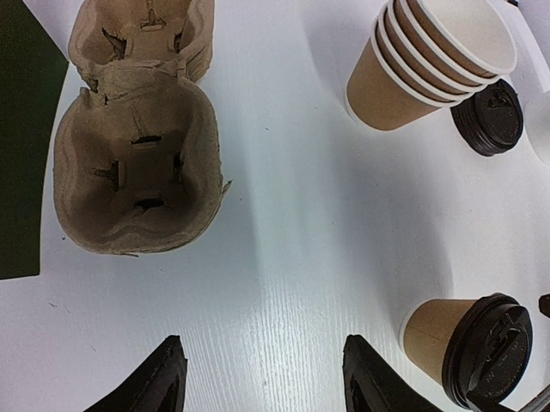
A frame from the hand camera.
**How far away from the viewer does the pulp carrier tray at column 129, row 163 sit? A rough figure will do.**
19 cm

**How far away from the viewer does the spot at column 39, row 312 sit? A rough figure will do.**
19 cm

**How far away from the viewer does the cup at column 468, row 348 sit? A rough figure will do.**
14 cm

